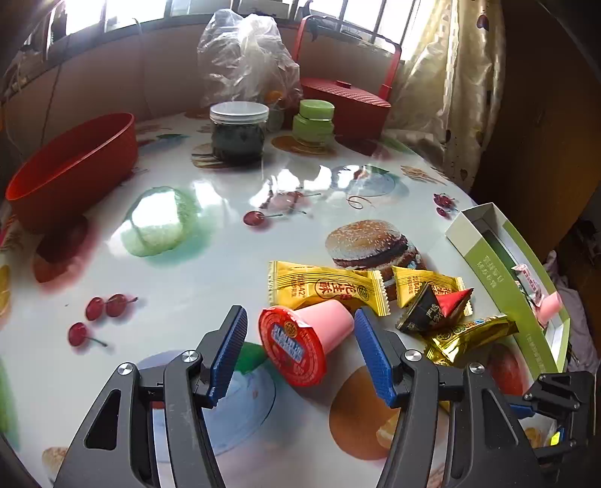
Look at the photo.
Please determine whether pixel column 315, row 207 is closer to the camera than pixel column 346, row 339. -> no
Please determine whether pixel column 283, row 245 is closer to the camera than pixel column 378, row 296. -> no
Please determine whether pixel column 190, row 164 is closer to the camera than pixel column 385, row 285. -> no
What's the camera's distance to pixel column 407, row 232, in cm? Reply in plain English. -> The camera is separated from pixel column 407, row 232 by 22.0 cm.
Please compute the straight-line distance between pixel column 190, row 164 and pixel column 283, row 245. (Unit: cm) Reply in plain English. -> Pixel column 283, row 245 lies at a distance from pixel column 190, row 164 of about 15.6 cm.
